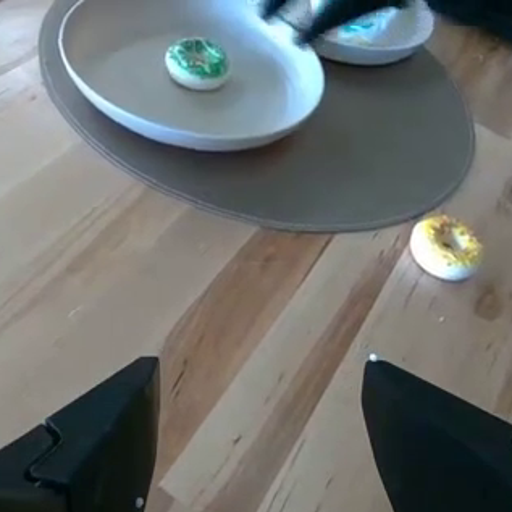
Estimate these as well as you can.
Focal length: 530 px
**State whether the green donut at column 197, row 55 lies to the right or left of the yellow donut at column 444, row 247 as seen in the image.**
left

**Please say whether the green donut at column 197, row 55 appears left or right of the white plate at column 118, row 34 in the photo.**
right

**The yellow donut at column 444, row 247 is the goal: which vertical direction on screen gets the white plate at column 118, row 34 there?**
down

